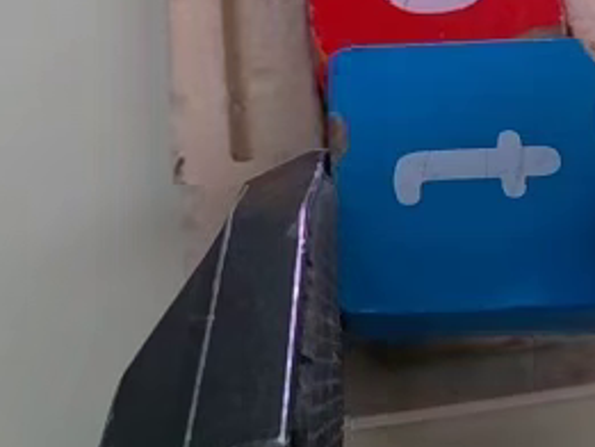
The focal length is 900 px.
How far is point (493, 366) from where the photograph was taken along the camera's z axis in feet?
0.331

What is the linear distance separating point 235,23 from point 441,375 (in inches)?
2.10

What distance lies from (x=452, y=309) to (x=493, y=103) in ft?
0.080

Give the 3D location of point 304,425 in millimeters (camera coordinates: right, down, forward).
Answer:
(1, 14, 64)

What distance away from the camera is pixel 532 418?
98 millimetres

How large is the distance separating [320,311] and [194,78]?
0.165 ft

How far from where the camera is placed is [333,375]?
7.9cm

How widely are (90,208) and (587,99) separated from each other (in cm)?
6.3

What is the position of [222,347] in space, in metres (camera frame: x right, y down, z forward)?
(-0.005, 0.009, 0.067)

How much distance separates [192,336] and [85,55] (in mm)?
70

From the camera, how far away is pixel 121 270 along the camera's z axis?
115 millimetres

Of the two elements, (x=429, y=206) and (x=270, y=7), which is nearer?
(x=429, y=206)

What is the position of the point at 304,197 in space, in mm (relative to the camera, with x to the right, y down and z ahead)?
(1, -3, 86)

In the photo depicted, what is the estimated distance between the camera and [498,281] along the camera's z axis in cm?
8.6

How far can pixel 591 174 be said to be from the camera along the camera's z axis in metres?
0.090

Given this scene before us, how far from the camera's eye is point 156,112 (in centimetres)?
12.3

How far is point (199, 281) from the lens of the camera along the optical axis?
0.240 ft

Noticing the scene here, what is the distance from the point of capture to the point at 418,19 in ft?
0.358
